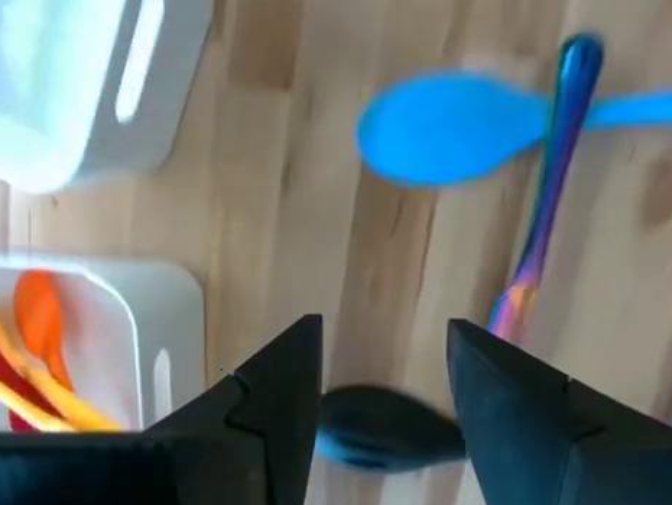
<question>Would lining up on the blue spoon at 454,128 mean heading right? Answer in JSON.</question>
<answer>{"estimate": true}</answer>
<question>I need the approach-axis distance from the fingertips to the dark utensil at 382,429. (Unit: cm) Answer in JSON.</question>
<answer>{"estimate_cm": 12.0}</answer>
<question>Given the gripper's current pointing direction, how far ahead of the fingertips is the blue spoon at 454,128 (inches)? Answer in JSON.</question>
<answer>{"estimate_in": 6.0}</answer>
